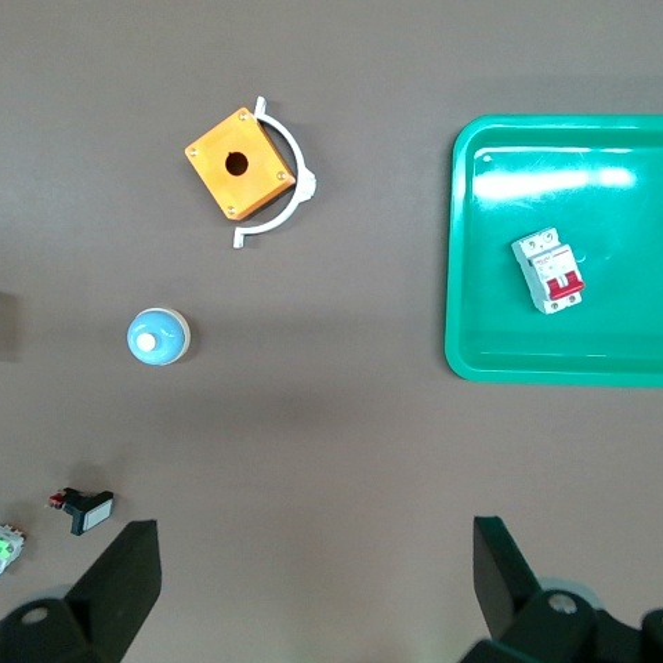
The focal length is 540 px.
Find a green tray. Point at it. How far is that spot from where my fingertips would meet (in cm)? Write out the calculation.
Where the fingertips would meet: pixel (316, 528), depth ≈ 16.4 cm
Green tray: pixel (569, 365), depth ≈ 55.6 cm
Ahead = object depth − fingertip depth = 55.6 − 16.4 = 39.2 cm
Right of the fingertips ≈ 23.9 cm
Down from the fingertips ≈ -2.7 cm
Straight-line distance = √(ahead² + right² + down²) = √(39.2² + 23.9² + (-2.7)²) = 46.0 cm
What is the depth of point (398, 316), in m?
0.573
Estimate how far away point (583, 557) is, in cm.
60.7
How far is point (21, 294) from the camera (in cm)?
59.9
